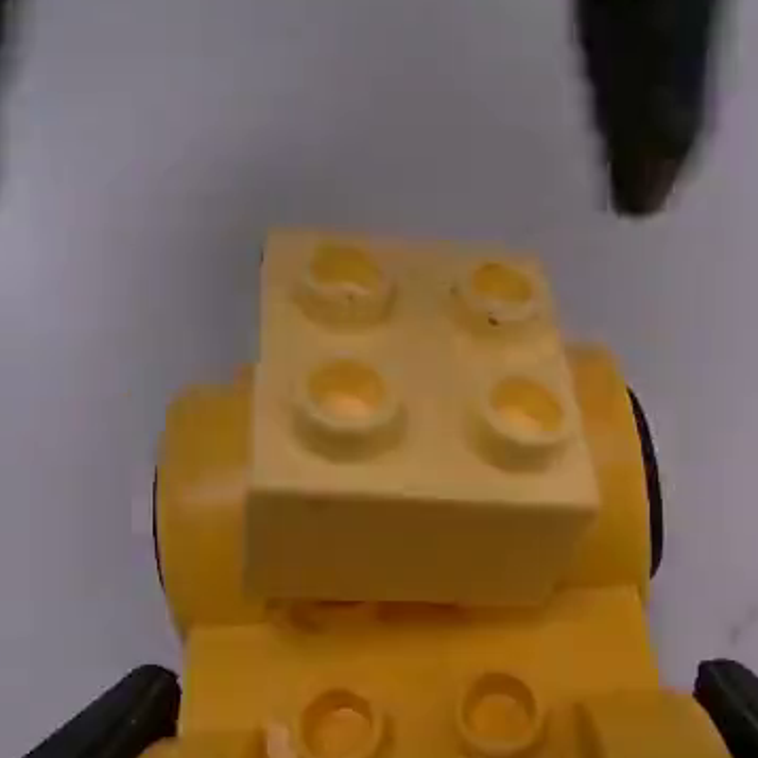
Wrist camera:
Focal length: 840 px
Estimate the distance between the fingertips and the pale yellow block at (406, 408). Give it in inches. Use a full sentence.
The gap between the jaw tips and the pale yellow block at (406, 408) is about 1.5 in.
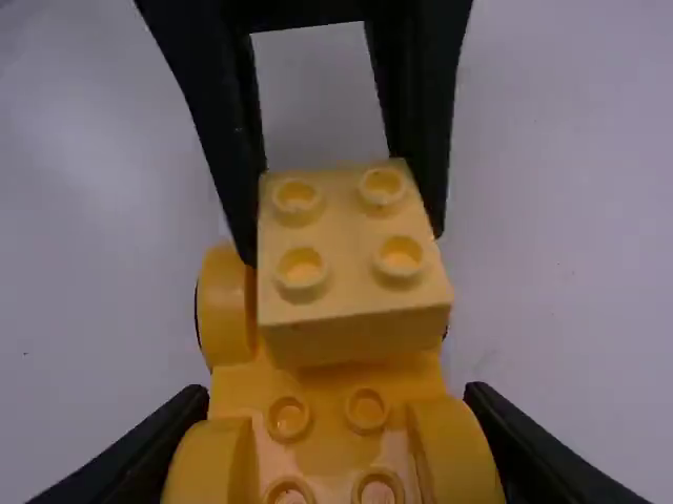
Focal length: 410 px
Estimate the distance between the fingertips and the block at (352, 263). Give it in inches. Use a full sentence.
The gap between the jaw tips and the block at (352, 263) is about 1.6 in.
